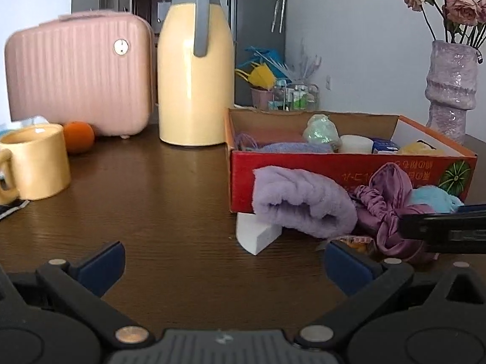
Query: Panning which way, left or right, would be sensible if you want the yellow mug centred in the shot?
Result: Left.
Query: Hit the yellow mug from its left side, as seen in the image: would it move toward the picture's middle?
Result: Yes.
Query: Using top-left origin pixel coordinates, which of the yellow jug or the yellow mug has the maximum vertical coordinate?
Result: The yellow mug.
Query: Reading the picture as a north-up map, is the yellow mug further south than the yellow jug?
Result: Yes.
Query: Does the right side of the frame lie nearer to the purple satin scrunchie than the left side does?
Result: Yes.
